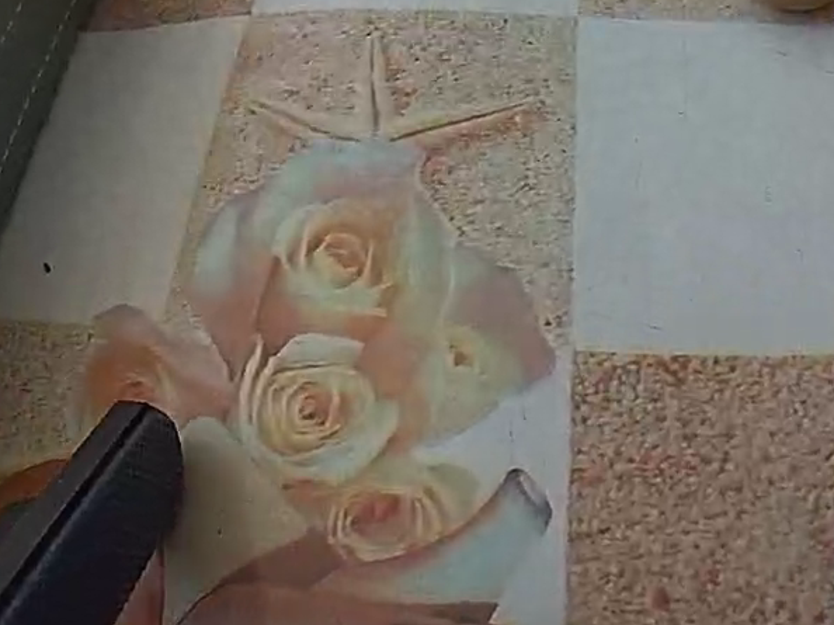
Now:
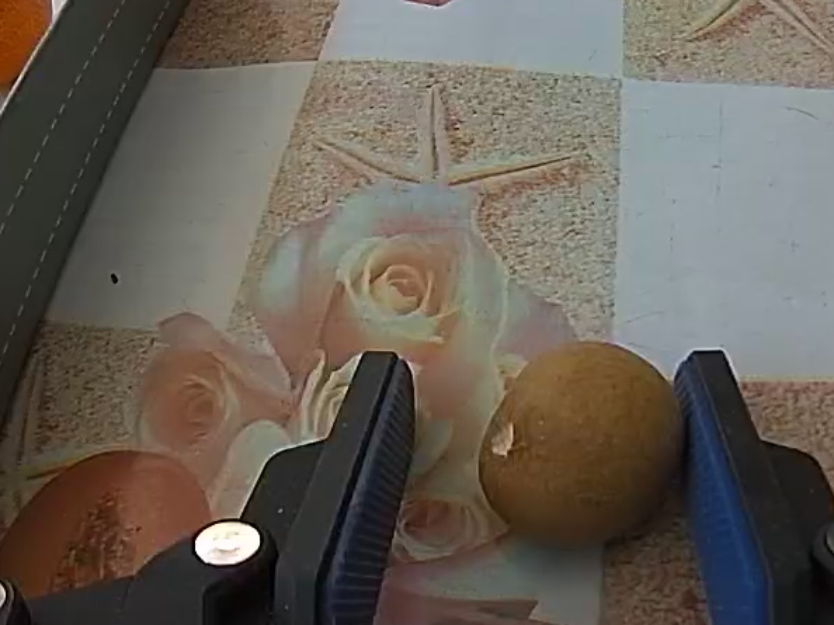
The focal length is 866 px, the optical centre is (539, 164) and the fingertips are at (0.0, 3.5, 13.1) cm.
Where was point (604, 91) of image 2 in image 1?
[558, 31]
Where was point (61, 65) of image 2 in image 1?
out of view
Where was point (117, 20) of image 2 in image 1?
out of view
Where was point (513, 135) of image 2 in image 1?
[459, 83]
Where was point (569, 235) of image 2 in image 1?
[522, 191]
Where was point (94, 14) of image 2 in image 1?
out of view
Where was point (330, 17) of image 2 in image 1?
out of view
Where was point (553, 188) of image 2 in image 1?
[504, 139]
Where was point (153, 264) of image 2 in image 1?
[86, 250]
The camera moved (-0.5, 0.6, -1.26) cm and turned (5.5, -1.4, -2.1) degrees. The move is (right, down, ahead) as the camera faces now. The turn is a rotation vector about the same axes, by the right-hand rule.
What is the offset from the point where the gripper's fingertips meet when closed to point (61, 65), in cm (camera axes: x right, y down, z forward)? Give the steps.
In image 1: out of view, so can't triangulate
Depth ~ 13.7 cm
Right of the camera ~ -8.5 cm
Down from the camera ~ -1.8 cm
From the fingertips = (right, down, depth) - fingertips = (-8.5, -1.8, 13.7) - (0.0, 3.5, 13.1) = (-8.5, -5.3, 0.6) cm
Between the fingers? no
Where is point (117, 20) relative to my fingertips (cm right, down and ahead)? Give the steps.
In image 1: out of view, so can't triangulate
Depth ~ 15.7 cm
Right of the camera ~ -8.5 cm
Down from the camera ~ -2.9 cm
From the fingertips = (right, down, depth) - fingertips = (-8.5, -2.9, 15.7) - (0.0, 3.5, 13.1) = (-8.5, -6.4, 2.6) cm
Between the fingers? no
